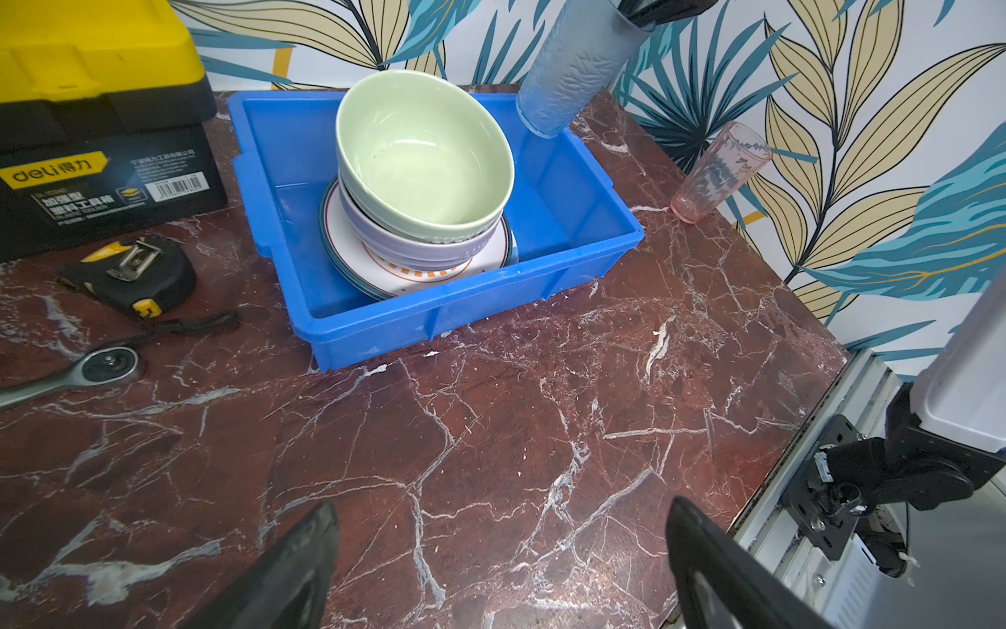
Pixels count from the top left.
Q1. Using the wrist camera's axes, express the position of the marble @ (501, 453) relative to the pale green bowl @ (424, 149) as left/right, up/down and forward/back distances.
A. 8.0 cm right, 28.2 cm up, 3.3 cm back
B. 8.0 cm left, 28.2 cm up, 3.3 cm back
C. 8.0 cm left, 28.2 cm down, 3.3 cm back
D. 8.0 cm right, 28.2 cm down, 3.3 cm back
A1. D.

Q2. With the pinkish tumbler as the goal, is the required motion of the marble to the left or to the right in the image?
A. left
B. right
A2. B.

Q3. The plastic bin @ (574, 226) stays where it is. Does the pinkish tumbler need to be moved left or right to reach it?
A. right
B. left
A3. B.

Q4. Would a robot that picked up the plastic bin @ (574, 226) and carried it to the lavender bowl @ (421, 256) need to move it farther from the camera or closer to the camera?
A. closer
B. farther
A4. A.

